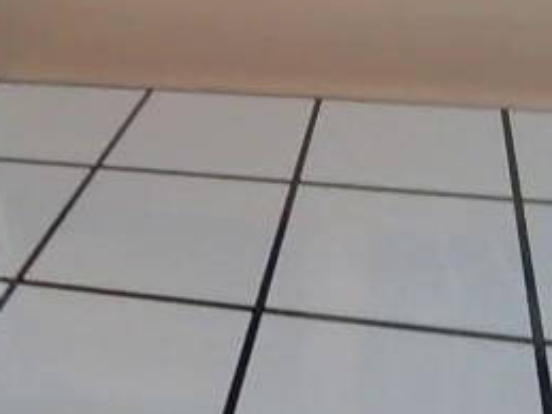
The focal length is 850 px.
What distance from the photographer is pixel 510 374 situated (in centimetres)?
29.2

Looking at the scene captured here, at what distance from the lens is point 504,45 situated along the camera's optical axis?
1.617 ft

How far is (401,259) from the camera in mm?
351

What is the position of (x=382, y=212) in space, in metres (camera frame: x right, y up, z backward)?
(0.046, -0.003, -0.383)

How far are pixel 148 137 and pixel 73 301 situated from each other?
147 mm

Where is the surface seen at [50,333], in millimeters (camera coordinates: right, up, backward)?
(-84, -47, -305)

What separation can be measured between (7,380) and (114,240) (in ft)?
0.30

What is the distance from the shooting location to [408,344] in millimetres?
304

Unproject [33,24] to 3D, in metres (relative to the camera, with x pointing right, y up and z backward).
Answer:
(-0.155, 0.116, -0.526)

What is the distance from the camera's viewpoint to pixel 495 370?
293mm

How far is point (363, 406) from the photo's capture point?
10.86 inches

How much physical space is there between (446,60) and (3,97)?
261 mm

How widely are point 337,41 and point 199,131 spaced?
0.11 meters

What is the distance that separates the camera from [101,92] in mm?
501

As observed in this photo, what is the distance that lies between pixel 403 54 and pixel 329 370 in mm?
263

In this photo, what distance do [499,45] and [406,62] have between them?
0.05 metres

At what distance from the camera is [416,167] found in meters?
0.42

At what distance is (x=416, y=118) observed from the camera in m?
0.47
